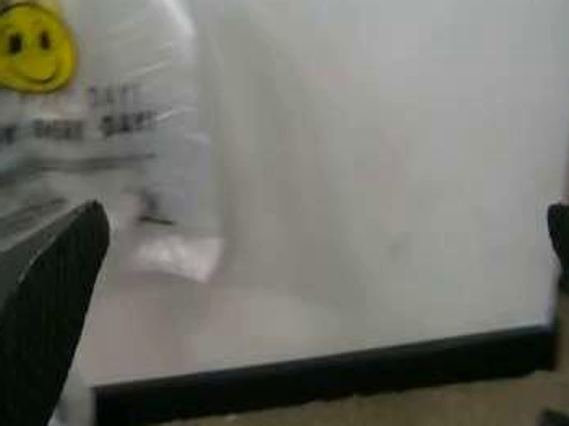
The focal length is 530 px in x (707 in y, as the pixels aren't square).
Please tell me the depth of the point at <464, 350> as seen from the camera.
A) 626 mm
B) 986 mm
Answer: A
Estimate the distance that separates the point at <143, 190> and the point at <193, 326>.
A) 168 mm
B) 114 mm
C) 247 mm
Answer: A
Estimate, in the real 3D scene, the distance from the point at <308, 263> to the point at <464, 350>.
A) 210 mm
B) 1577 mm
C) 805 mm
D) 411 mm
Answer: A
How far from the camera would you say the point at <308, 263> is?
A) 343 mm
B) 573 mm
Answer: B
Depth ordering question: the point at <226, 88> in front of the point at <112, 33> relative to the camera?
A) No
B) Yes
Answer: A
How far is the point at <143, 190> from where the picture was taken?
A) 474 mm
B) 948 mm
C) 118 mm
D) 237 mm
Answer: A
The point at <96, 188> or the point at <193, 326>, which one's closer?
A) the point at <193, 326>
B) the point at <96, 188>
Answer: B
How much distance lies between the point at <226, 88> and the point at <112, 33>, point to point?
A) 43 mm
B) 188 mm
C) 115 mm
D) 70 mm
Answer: C
